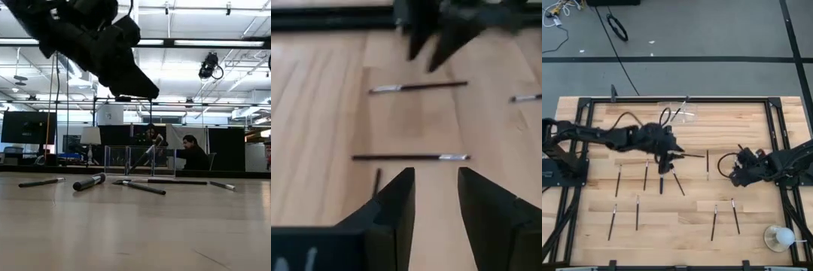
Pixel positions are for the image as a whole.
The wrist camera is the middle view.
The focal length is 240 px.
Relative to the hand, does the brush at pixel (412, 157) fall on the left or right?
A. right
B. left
B
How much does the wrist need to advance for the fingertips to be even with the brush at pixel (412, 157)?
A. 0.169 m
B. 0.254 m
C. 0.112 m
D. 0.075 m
A
